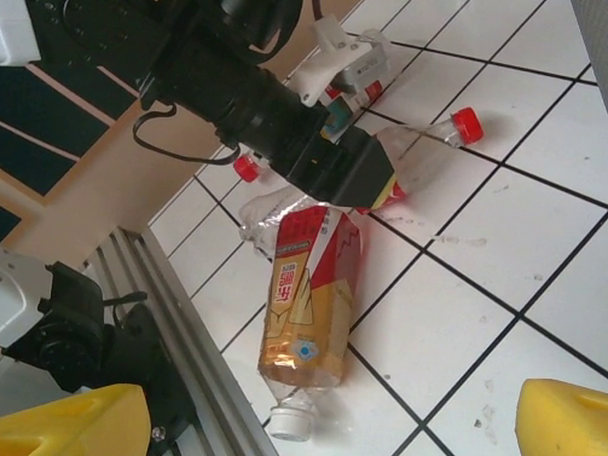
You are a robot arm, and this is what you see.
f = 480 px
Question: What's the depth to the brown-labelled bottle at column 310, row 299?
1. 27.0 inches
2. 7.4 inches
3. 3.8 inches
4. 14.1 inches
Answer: 4.

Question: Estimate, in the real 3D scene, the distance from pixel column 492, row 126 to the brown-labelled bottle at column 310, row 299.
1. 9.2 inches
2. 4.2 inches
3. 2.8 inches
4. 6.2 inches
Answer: 1.

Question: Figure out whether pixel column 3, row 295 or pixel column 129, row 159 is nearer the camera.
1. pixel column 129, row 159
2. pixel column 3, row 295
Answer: 2.

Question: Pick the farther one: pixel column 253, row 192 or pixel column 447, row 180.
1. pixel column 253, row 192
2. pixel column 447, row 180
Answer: 1.

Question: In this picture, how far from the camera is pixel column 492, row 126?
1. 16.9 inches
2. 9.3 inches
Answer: 1.

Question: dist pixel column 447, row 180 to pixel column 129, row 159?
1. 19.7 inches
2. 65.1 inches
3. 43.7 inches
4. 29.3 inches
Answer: 1.

